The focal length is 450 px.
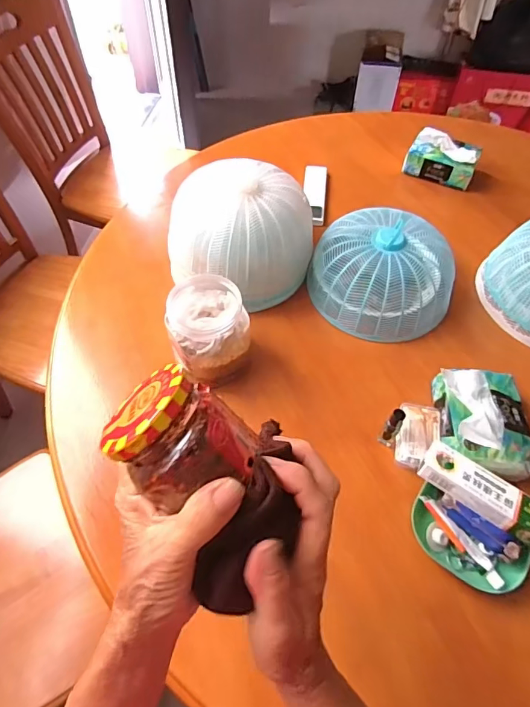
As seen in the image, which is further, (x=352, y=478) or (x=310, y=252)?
(x=310, y=252)

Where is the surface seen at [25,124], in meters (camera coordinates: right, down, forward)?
(-0.710, -0.680, 1.243)

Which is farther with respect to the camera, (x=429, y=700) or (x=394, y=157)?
(x=394, y=157)

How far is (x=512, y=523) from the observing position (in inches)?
20.32

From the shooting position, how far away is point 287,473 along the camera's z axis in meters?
0.262

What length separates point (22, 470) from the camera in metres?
0.907

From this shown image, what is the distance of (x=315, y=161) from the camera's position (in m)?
0.962

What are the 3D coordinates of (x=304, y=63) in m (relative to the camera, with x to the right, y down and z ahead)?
(0.209, -1.564, 2.312)

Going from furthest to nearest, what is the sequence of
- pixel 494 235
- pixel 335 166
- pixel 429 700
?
pixel 335 166, pixel 494 235, pixel 429 700

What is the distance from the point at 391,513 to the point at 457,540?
7.6 centimetres

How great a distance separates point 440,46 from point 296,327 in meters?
2.173

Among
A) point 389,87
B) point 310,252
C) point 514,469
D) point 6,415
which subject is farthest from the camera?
point 389,87

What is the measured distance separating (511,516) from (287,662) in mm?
357

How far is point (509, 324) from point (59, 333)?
70.8cm

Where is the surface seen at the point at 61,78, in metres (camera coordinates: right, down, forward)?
(-0.636, -0.861, 1.308)

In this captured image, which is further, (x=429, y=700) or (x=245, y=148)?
(x=245, y=148)

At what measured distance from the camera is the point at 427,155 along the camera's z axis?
35.28 inches

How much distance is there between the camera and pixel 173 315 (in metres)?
0.612

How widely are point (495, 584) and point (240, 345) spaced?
397mm

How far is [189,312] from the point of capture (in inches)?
24.45

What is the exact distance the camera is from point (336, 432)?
633mm

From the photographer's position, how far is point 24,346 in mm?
1101

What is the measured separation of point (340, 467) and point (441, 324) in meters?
0.297
